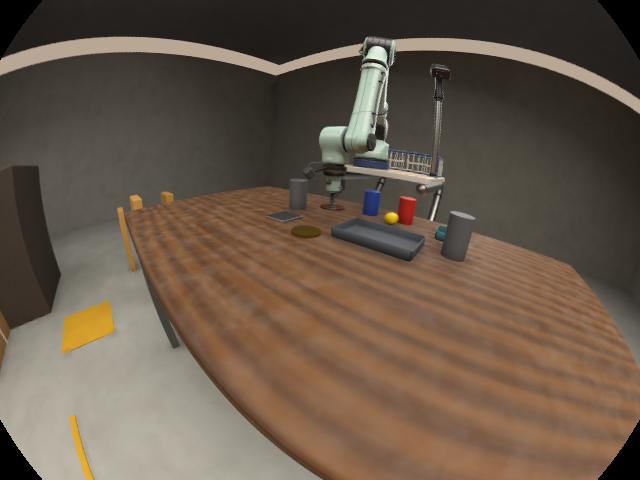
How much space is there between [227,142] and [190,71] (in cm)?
215.8

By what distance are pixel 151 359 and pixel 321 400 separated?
129.1 centimetres

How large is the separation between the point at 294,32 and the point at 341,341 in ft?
18.49

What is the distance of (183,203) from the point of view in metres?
0.87

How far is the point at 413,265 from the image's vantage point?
442 mm

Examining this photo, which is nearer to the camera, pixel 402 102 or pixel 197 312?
pixel 197 312

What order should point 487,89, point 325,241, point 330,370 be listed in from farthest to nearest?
1. point 487,89
2. point 325,241
3. point 330,370

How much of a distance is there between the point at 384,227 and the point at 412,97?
4.30 metres

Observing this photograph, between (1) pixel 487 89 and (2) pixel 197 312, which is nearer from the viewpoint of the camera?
(2) pixel 197 312

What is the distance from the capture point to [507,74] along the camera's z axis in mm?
2132

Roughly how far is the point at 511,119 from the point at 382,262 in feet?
14.40

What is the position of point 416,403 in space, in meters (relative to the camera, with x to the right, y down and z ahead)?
(0.093, 0.158, 0.159)

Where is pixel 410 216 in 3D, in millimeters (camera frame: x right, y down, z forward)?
(314, -82, 721)

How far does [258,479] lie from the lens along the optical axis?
44.4 centimetres

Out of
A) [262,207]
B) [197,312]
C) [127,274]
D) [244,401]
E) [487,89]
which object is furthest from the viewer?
[487,89]

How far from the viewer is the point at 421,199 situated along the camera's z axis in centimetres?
400.3

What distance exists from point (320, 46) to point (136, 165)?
507.8 cm

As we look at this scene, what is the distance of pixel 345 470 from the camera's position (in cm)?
10.2

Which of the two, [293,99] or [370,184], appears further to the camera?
[293,99]

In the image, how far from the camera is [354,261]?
0.45 meters

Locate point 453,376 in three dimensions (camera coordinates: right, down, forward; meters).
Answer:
(0.149, 0.153, 0.182)

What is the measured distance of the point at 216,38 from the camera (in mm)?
3159

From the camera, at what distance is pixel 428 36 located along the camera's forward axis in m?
2.75
